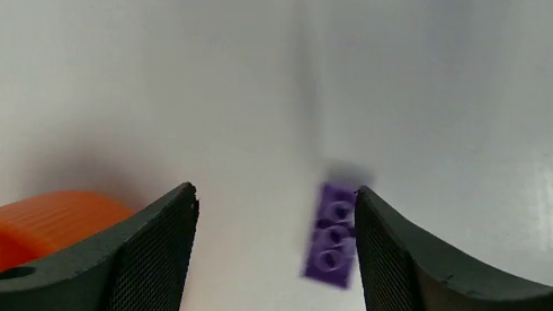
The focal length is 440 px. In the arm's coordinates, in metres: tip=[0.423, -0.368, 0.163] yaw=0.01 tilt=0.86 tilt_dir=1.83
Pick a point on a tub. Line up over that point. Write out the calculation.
Tub: at (24, 229)
Where the gripper would land: (348, 154)
Error right in the picture ≈ -0.162 m
Error up in the picture ≈ -0.038 m
Picture right, in the arm's axes = (cos(yaw), sin(yaw)) = (cos(0.01), sin(0.01)) = (1.000, 0.010)
Picture up, in the arm's axes = (-sin(yaw), cos(yaw)) = (-0.010, 1.000)
Move = error right × picture right + error up × picture up = -0.162 × (1.000, 0.010) + (-0.038) × (-0.010, 1.000) = (-0.162, -0.040) m
New position = tip + move = (0.423, -0.368) + (-0.162, -0.040) = (0.261, -0.408) m
Distance to move = √((-0.162)² + (-0.040)²) = 0.167 m
Already lined up (within 0.02 m)? 0.167 ≥ 0.02, so no
